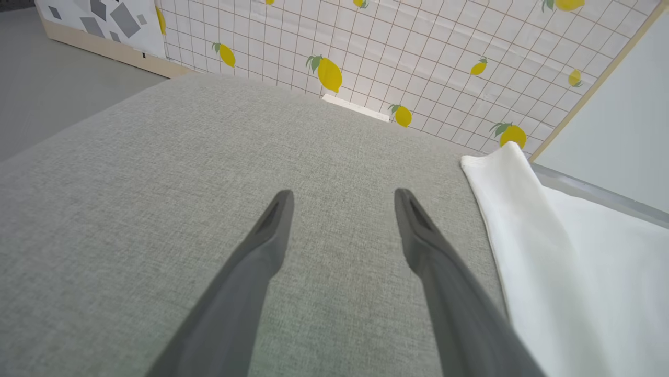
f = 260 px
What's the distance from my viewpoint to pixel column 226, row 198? 16.3 cm.
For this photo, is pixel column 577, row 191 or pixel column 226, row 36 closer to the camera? Pixel column 226, row 36.
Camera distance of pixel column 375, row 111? 78.4 cm.
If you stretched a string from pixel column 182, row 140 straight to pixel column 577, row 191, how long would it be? 126.9 cm.
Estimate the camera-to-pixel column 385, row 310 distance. 13.1 cm.
